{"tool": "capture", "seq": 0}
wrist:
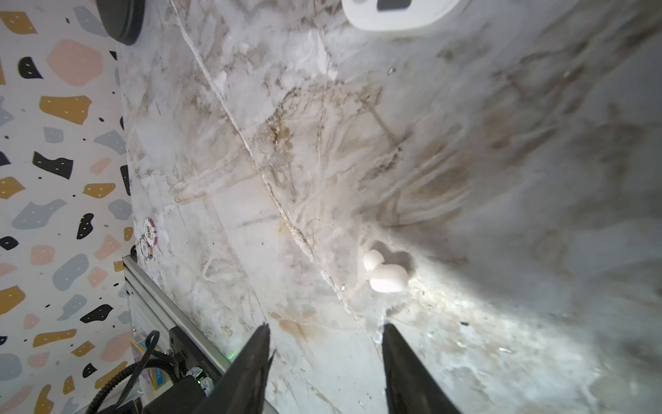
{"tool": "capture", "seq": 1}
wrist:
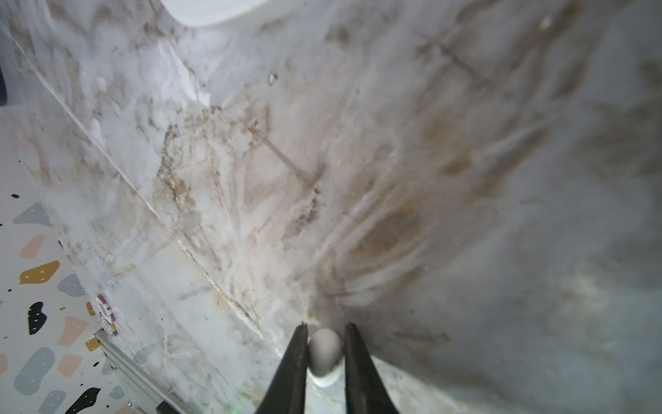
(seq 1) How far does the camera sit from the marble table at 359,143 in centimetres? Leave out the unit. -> 6.9
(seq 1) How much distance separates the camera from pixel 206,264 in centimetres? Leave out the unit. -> 13.7
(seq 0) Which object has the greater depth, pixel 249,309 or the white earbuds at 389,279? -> pixel 249,309
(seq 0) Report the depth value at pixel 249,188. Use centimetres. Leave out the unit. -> 20.1
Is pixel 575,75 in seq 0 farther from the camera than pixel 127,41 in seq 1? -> No.
